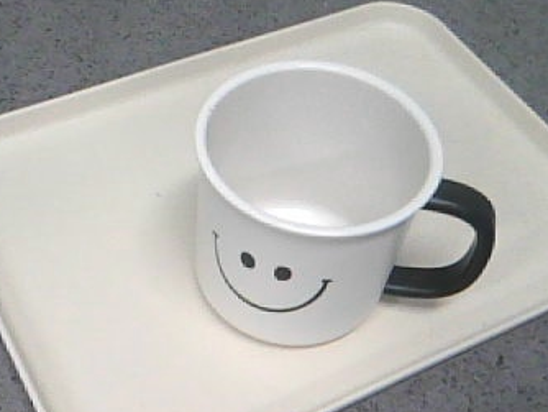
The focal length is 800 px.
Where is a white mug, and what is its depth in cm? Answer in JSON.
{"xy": [319, 156], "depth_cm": 35.8}
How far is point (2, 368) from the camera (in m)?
0.344
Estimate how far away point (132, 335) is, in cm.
35.6
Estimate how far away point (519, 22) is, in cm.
50.1
